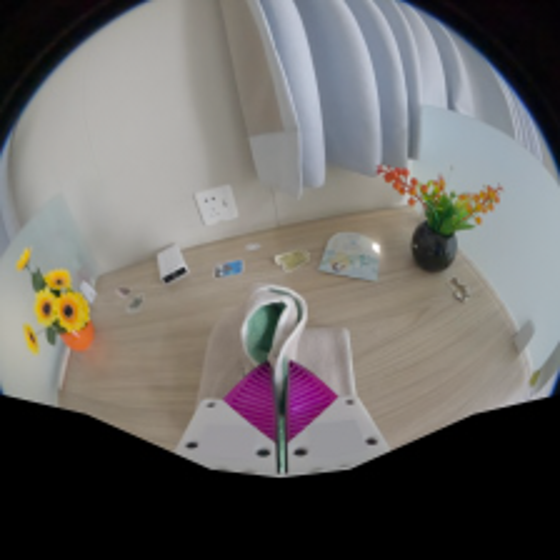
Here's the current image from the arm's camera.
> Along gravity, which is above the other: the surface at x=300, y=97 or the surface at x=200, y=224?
the surface at x=300, y=97
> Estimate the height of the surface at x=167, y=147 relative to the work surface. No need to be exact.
27 cm
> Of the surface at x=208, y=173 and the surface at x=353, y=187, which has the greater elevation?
the surface at x=208, y=173
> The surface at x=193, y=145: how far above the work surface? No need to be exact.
25 cm
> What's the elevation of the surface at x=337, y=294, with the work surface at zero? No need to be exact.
0 cm
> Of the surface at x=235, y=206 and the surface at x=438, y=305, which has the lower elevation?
the surface at x=438, y=305
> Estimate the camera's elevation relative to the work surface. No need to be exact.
28 cm
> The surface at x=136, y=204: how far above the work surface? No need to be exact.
16 cm
